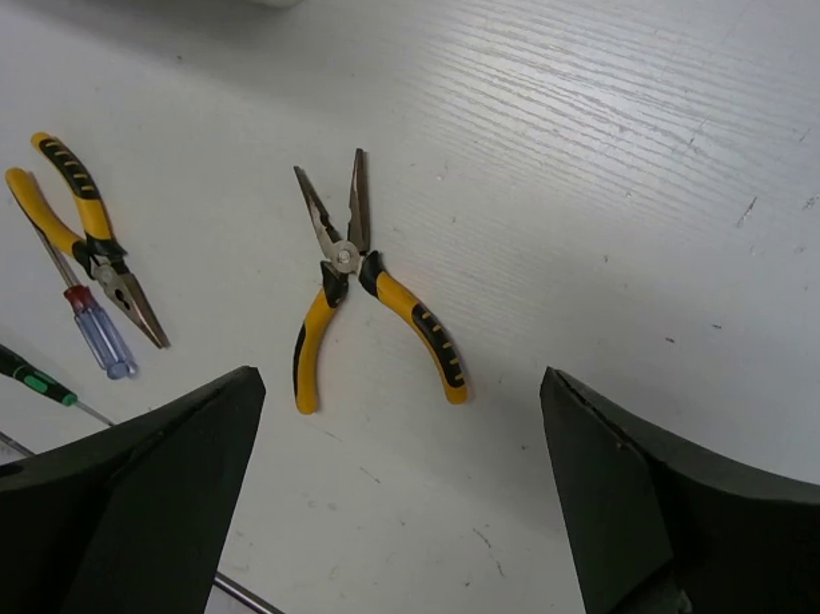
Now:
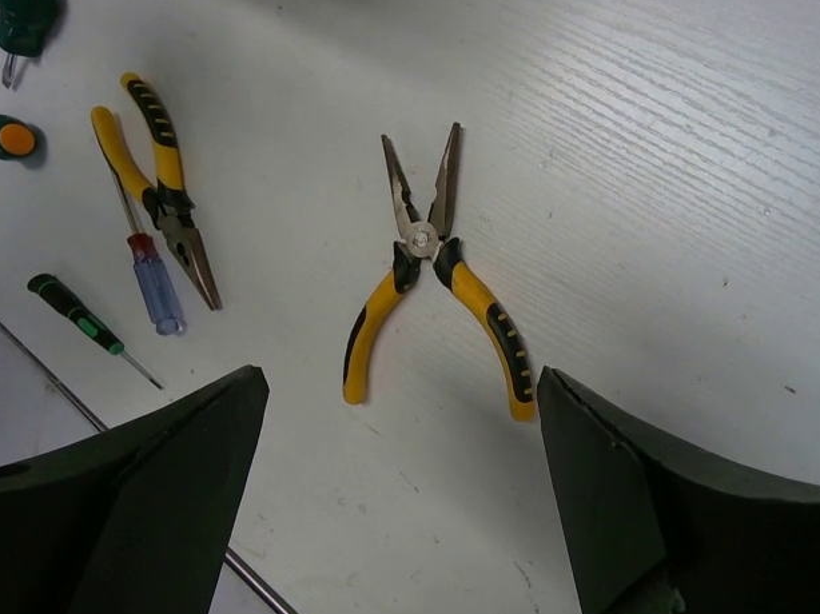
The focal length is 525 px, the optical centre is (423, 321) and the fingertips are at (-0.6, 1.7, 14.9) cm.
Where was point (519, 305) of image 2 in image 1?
[439, 302]
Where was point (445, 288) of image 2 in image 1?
[372, 297]
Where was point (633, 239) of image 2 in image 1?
[526, 232]
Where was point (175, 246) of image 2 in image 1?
[113, 293]
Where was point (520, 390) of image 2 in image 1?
[451, 377]
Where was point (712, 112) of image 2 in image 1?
[572, 117]
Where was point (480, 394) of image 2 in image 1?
[419, 386]
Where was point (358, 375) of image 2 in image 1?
[308, 387]
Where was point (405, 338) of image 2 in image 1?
[345, 346]
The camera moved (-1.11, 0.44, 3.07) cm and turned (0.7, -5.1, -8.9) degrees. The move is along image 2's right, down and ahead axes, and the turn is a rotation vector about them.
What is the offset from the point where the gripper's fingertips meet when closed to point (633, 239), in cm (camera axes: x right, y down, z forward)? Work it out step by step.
Same point in image 1: (526, 232)
Lens distortion: small
With the camera's turn undone = (526, 232) rotated by (-0.7, 5.1, 8.9) degrees = (588, 258)
Shift in x = 588 - 633 = -45 px
Pixels from centre = 588 - 423 = 165 px
Depth = (focal length · move right - pixels from centre · move ahead) / shift = (525 · (-1.11) - 165 · 3.07) / (-45) = (-582.75 - 506.55) / (-45) = -1089.3 / (-45) = 24.2 cm
Right of the camera = (x - centre x) · depth / focal length = (633 - 423) · 24.2 / 525 = 9.7 cm
Down from the camera = (y - centre y) · depth / focal length = (239 - 321) · 24.2 / 525 = -3.8 cm
Offset = (right, down, depth) - fingertips = (9.7, -3.8, 24.2) - (-0.6, 1.7, 14.9) = (10.3, -5.5, 9.3) cm
If I closed now, would that point be between the fingertips? no
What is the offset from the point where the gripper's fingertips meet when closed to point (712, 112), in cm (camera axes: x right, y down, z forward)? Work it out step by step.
Same point in image 1: (572, 117)
Lens distortion: small
With the camera's turn undone = (572, 117) rotated by (-0.7, 5.1, 8.9) degrees = (654, 148)
Shift in x = 654 - 712 = -58 px
Pixels from centre = 654 - 423 = 231 px
Depth = (focal length · move right - pixels from centre · move ahead) / shift = (525 · (-1.11) - 231 · 3.07) / (-58) = (-582.75 - 709.17) / (-58) = -1291.92 / (-58) = 22.3 cm
Right of the camera ≈ 12.5 cm
Down from the camera ≈ -9.0 cm
Offset = (right, down, depth) - fingertips = (12.5, -9.0, 22.3) - (-0.6, 1.7, 14.9) = (13.1, -10.7, 7.4) cm
If I closed now, would that point be between the fingertips? no
